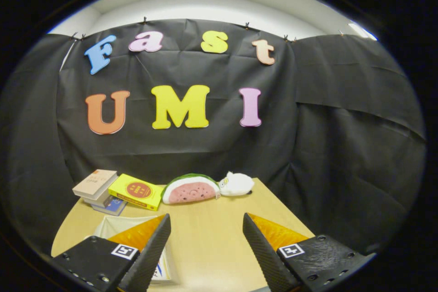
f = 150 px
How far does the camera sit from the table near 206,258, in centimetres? ~36.5 centimetres
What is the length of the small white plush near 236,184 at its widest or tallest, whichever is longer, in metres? ~0.192 metres
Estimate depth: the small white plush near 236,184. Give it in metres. ~0.735 metres
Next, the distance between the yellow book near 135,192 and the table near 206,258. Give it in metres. ~0.475 metres
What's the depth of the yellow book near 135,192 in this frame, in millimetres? ~626 millimetres
